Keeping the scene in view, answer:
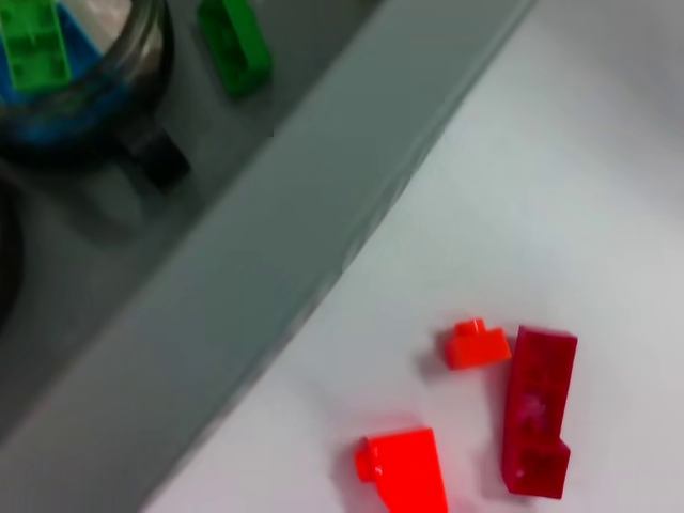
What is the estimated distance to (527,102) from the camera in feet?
0.720

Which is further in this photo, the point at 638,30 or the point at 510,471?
the point at 638,30

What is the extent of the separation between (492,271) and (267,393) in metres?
0.081

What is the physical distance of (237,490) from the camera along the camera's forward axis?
0.194m

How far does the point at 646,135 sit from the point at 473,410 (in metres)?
0.108

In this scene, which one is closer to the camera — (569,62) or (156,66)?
(156,66)

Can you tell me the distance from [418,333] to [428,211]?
40 mm

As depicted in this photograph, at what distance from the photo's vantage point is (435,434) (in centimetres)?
20.0

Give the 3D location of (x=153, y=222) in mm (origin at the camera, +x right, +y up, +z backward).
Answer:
(-57, 12, -205)

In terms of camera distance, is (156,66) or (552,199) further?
(552,199)

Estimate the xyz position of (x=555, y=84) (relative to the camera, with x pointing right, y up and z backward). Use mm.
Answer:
(74, 59, -221)

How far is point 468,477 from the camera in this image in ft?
0.649

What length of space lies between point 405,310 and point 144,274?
0.082 metres

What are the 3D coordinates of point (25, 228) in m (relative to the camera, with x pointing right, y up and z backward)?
(-0.095, 0.010, -0.203)

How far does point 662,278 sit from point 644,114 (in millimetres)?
55

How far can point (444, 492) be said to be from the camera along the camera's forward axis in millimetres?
187

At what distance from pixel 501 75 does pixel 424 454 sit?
0.126m

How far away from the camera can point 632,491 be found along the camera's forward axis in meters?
0.199

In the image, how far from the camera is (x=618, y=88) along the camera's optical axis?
8.72 inches

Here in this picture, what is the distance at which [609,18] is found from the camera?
22.6 cm

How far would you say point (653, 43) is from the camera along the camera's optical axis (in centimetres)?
22.5
